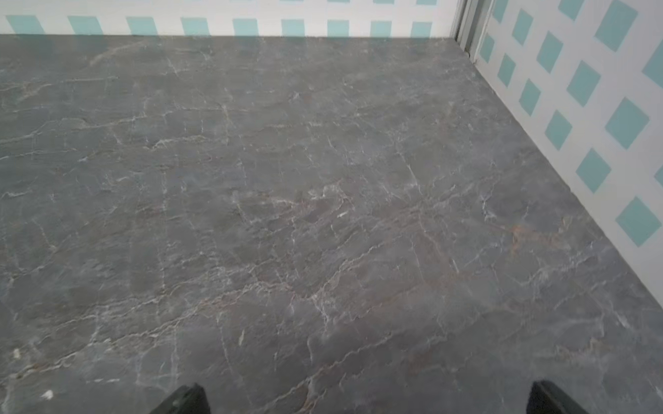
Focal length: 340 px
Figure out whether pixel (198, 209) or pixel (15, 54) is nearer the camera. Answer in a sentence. Pixel (198, 209) is closer to the camera.
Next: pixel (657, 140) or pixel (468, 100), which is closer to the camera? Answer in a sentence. The nearer one is pixel (657, 140).
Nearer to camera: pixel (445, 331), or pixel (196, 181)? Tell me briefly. Going with pixel (445, 331).
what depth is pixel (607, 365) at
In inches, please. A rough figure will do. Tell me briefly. Roughly 7 in from the viewpoint.
